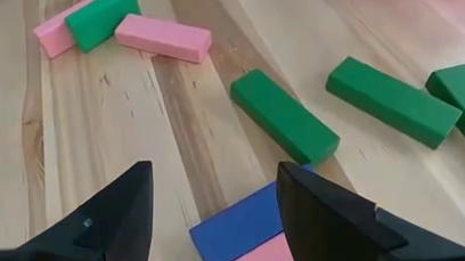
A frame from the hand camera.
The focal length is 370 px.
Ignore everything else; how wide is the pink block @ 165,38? 27 mm
